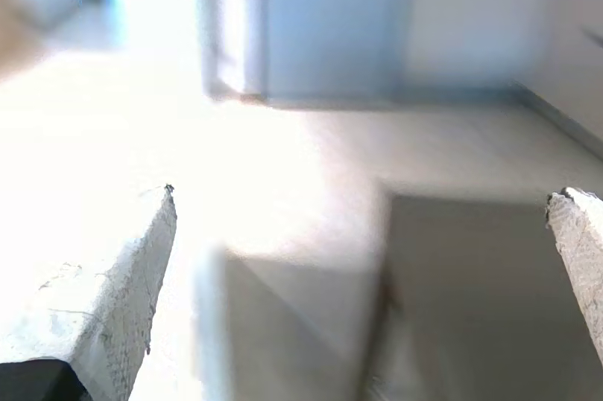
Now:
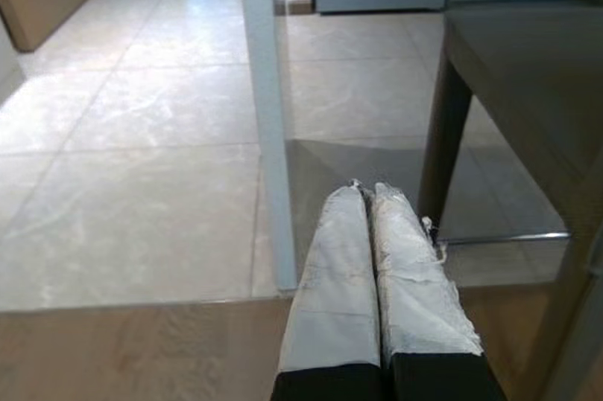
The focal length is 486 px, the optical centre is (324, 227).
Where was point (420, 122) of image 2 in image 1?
[368, 237]
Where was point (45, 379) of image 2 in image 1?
out of view
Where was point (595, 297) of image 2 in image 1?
out of view
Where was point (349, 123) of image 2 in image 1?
[295, 237]
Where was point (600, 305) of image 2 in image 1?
out of view
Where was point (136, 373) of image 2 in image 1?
out of view
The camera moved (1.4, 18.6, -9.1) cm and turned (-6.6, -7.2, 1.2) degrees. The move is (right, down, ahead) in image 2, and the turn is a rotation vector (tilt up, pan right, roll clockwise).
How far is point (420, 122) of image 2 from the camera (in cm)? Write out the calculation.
Match in image 1: (368, 237)
Lens distortion: small
With the camera's turn undone = (368, 237) rotated by (6.6, 7.2, -1.2) degrees = (431, 179)
Shift in y = 179 − 122 = 57 px
Pixels from centre = 179 − 227 = -48 px
Depth = (focal length × move down − pixels from centre × move ahead) ÷ shift = (486 × 18.6 − (-48) × (-9.1)) ÷ 57 = (9039.6 − 436.8) ÷ 57 = 8602.8 ÷ 57 = 150.9 cm
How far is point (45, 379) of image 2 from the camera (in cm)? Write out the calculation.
Match in image 1: out of view, so can't triangulate
Estimated depth ≈ 84.5 cm
